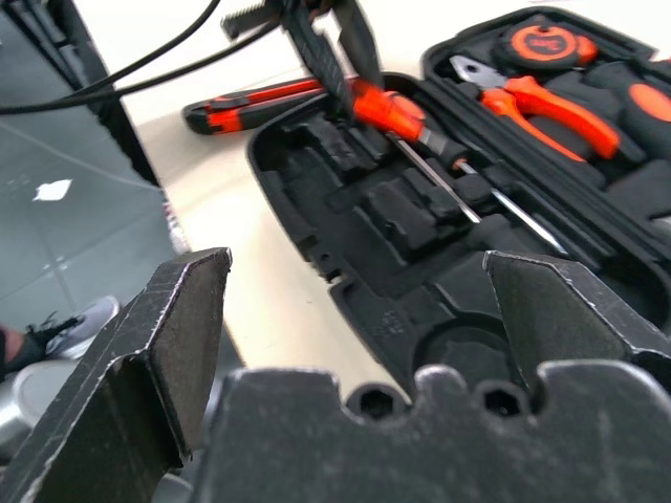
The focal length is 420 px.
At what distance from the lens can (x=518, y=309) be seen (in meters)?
0.089

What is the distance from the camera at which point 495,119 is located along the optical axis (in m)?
0.271

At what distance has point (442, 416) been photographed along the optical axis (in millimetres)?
46

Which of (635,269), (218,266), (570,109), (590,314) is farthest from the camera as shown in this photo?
(570,109)

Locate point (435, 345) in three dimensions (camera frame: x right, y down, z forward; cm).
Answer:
(5.2, 4.7, 20.4)

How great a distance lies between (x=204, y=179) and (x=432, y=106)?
172mm

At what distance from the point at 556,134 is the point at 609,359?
0.252 metres

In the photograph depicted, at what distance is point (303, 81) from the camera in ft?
1.124

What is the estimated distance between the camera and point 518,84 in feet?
0.947

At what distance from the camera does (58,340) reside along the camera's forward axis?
0.983 m

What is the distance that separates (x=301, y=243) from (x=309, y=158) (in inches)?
3.46

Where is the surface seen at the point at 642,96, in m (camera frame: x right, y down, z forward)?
(0.202, -0.099, 0.268)

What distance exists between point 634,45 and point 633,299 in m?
0.205

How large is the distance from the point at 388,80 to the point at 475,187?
0.116 meters

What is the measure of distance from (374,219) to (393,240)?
0.019 metres

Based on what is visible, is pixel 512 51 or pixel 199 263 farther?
pixel 512 51

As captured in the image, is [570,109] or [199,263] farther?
[570,109]

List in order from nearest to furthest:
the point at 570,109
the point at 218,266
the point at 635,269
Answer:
the point at 218,266
the point at 635,269
the point at 570,109

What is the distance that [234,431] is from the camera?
4.5cm

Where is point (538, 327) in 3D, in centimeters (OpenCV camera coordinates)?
(4.1, 1.5, 8.1)

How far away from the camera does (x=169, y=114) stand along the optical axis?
1.164 feet

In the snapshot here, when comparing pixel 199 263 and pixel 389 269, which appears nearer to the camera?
pixel 199 263

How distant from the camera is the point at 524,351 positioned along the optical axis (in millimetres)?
87
